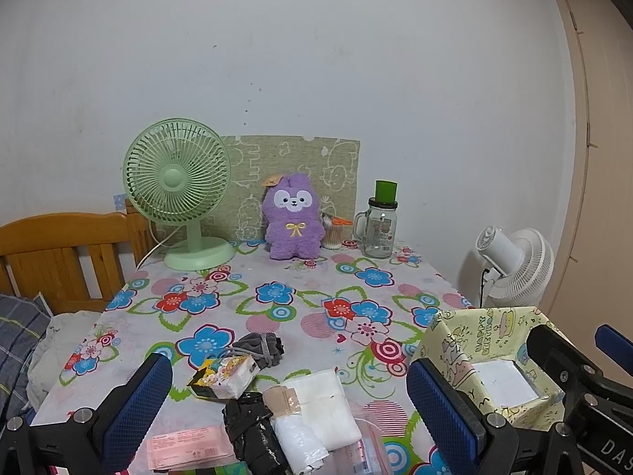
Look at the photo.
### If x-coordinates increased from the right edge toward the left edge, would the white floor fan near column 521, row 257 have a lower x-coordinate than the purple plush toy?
yes

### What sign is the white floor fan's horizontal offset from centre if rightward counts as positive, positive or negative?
positive

